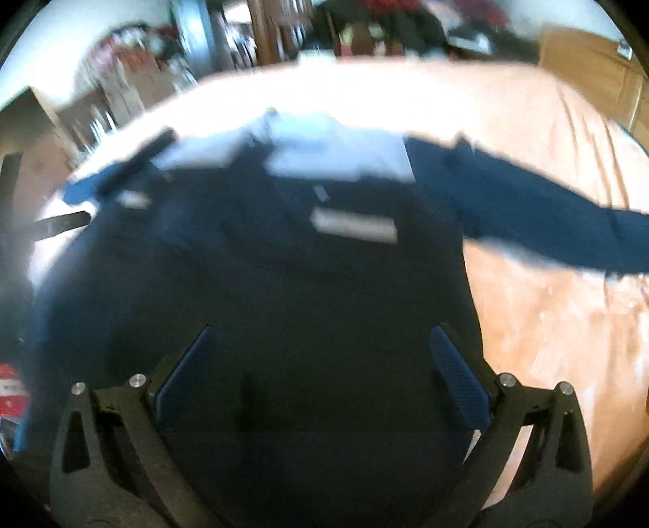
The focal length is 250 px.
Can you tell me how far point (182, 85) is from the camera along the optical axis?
1.457 meters

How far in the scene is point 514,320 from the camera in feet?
0.510

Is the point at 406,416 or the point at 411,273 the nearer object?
the point at 406,416

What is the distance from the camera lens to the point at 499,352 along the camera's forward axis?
14.4cm

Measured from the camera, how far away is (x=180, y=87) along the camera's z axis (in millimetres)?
1436

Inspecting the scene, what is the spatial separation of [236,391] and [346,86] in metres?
0.724

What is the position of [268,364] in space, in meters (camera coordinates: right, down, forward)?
(-0.036, 0.068, 0.158)

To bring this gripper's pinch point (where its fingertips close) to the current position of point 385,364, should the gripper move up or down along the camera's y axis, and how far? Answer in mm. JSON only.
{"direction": "down", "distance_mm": 30}

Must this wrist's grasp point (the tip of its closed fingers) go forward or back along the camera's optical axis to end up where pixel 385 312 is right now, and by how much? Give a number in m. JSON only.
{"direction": "forward", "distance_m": 0.048}

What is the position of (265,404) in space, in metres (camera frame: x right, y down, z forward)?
(-0.036, 0.090, 0.141)

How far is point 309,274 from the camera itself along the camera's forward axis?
0.203 meters

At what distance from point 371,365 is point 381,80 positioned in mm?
767

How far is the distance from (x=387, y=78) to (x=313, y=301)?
0.751 meters

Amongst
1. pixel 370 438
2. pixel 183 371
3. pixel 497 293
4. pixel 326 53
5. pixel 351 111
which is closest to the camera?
pixel 183 371

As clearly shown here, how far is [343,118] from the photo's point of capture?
42.1cm

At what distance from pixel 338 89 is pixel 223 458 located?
2.437 feet

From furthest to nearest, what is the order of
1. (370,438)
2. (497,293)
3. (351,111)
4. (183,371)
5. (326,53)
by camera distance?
(326,53), (351,111), (497,293), (370,438), (183,371)

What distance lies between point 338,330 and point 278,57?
2.133 meters

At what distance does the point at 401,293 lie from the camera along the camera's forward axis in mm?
185

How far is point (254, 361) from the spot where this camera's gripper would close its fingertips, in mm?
65

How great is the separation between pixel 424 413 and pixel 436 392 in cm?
1.6

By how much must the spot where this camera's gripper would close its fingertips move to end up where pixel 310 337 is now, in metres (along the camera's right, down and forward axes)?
(-0.008, 0.015, 0.040)

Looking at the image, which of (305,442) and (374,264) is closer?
(305,442)

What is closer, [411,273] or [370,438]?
[370,438]

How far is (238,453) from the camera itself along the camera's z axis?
0.117 metres

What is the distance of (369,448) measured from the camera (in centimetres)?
11.7

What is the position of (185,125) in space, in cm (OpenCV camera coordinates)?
(-36.8, -37.5, 53.4)
